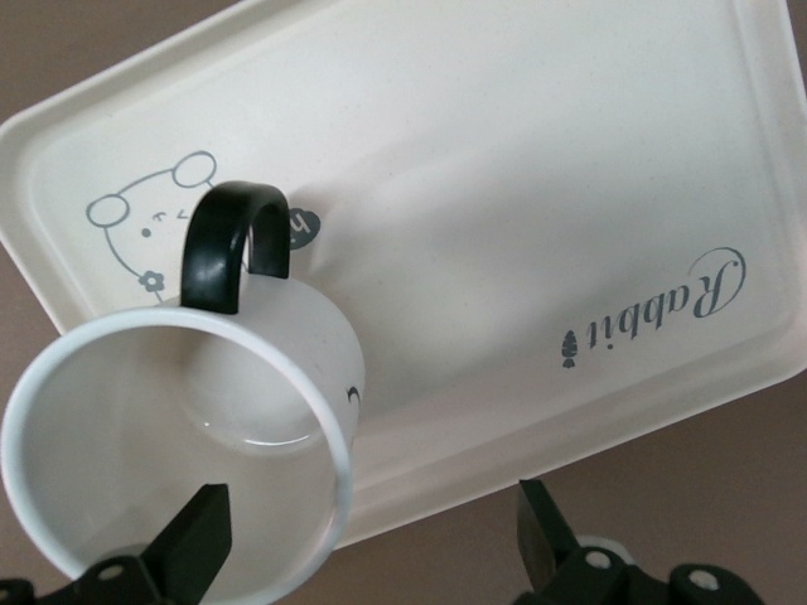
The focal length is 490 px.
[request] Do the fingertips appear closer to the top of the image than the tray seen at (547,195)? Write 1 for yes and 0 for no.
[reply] 0.
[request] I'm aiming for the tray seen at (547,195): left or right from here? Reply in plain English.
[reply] Right, judging by the image.
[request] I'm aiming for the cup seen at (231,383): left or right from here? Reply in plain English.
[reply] Left, judging by the image.
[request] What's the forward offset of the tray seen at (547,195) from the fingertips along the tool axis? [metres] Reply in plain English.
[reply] Around 0.045 meters to go.
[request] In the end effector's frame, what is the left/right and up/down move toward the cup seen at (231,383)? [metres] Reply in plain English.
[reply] Shift 0.068 meters left and 0.024 meters up.
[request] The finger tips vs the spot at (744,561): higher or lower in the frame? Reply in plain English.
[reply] The finger tips are higher in the frame.
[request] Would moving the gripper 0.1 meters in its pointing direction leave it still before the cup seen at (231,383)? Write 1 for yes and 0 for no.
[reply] 0
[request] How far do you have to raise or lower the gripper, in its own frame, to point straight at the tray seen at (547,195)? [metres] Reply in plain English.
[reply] Shift 0.105 meters up.
